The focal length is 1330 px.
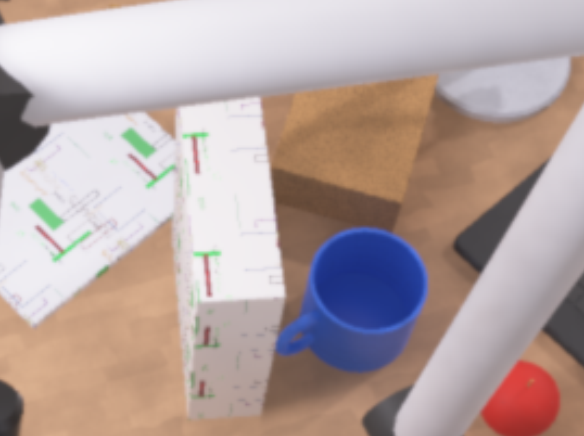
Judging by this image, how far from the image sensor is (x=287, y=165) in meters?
1.107

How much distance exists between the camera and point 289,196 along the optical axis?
1135mm

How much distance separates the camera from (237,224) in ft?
2.926

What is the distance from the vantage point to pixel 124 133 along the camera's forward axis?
116.1cm

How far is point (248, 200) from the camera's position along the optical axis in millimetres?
902

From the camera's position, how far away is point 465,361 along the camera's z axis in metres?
0.767

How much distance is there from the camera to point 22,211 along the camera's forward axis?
1113 millimetres
